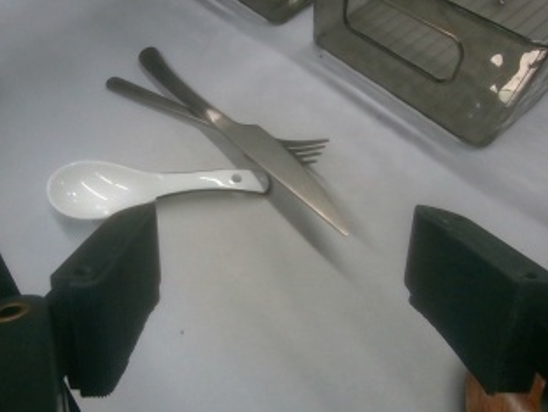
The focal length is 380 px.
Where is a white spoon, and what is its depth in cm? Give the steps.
Position in the image: (95, 188)
Opposite edges: (48, 190), (266, 190)
Size in pixels = 266 - 48 = 218 px
True size: about 13.3 cm
Distance from the camera = focal length * true size / size in pixels = 380 * 13.3 / 218 = 23.2 cm
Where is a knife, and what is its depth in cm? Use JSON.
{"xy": [259, 146], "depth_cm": 23.4}
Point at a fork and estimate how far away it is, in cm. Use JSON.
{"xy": [307, 149], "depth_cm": 24.5}
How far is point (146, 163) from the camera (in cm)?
25.9
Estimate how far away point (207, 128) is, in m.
0.268
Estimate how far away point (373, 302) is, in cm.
19.6
